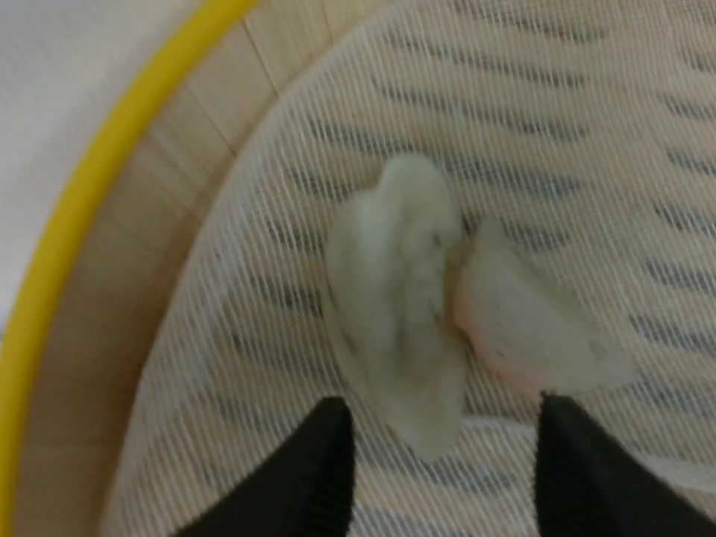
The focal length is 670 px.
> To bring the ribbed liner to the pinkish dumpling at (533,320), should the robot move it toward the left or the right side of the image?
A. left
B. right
A
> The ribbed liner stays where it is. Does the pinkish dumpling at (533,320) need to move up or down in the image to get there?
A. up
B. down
A
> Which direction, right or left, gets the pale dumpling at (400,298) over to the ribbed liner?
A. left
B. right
B
